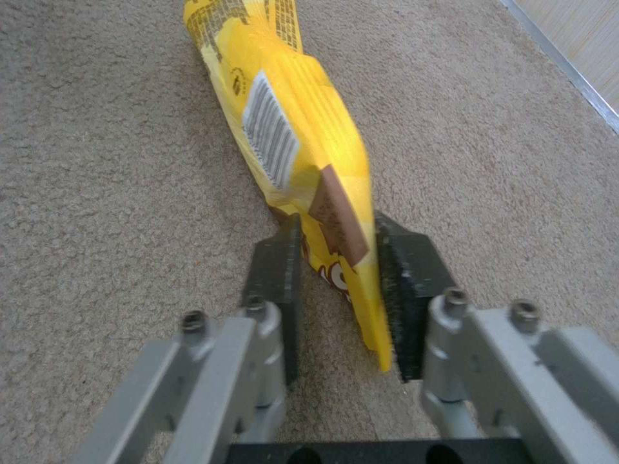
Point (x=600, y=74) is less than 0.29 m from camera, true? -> Nope.
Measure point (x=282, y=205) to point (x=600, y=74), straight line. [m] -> 0.465 m.
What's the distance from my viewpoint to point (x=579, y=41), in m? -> 0.399 m.
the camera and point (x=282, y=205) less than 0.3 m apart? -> Yep.
